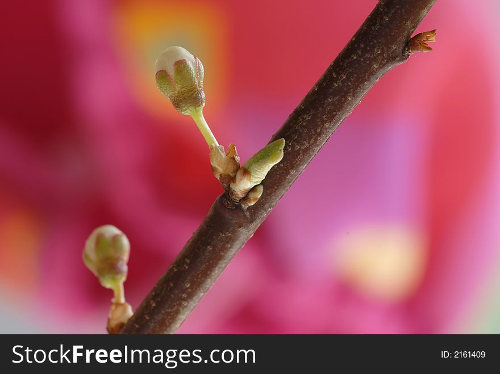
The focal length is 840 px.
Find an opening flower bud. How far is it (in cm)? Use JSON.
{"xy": [183, 85], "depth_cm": 9.3}
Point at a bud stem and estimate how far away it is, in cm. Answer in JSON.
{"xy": [203, 126], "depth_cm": 9.7}
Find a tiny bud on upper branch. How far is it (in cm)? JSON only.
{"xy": [256, 169], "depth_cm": 9.3}
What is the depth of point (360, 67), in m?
0.097
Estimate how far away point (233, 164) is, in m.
0.096
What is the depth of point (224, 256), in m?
0.104
